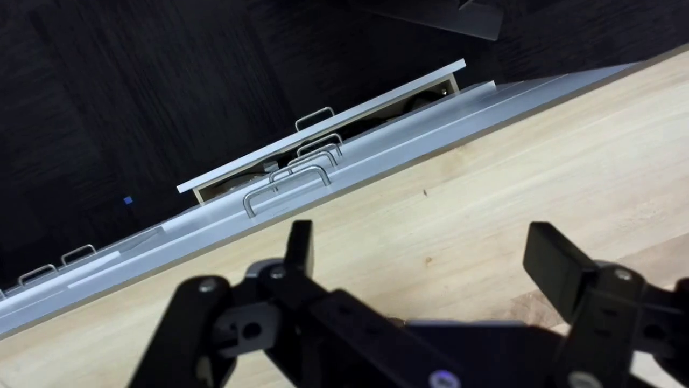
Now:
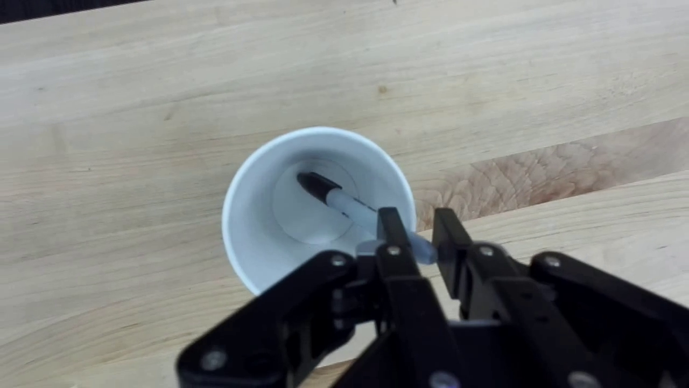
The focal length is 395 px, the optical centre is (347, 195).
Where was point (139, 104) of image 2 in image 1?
hidden
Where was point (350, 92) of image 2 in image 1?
[403, 267]
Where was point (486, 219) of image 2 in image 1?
hidden
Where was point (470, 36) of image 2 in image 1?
[494, 205]
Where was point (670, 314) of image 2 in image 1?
on the gripper
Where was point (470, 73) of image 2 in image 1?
[498, 232]
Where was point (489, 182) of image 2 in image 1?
[529, 310]
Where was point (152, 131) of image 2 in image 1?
hidden
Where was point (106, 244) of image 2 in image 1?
out of view
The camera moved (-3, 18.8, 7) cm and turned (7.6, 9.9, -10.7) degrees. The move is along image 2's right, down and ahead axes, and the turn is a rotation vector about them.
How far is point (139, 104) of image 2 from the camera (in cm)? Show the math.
Match in image 1: hidden, so can't triangulate
Depth by eye: about 26.5 cm
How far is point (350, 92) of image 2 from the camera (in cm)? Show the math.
Match in image 1: (403, 267)
Lens distortion: small
Corrected for the turn = (403, 267) rotated by (-7.6, -9.9, 10.7) degrees = (316, 325)
Parallax in y = 325 - 92 = 233 px
Pixels from centre = 325 - 195 = 130 px
Depth = (focal length * move down - pixels from centre * move ahead) / parallax = (395 * 18.8 - 130 * 7) / 233 = (7426 - 910) / 233 = 6516 / 233 = 28.0 cm
